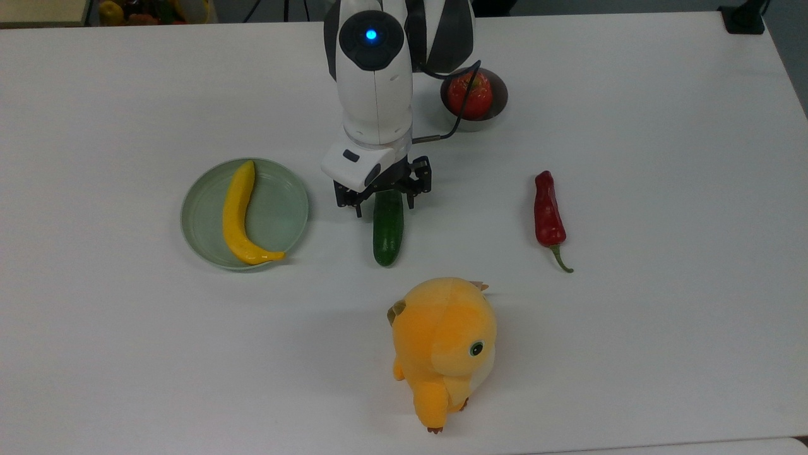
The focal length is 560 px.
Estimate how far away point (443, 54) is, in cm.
66.7
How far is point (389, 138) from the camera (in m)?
0.671
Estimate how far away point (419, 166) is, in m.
0.806
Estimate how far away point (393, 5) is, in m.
0.649
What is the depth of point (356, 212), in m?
0.866
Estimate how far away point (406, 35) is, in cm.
65.1
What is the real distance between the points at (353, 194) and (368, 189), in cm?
4.8
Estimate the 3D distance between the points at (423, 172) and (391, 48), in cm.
25.2
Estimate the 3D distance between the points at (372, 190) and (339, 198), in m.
0.052
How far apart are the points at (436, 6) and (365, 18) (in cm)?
10.3
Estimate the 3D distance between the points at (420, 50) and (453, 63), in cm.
4.6
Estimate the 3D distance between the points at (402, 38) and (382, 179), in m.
0.216
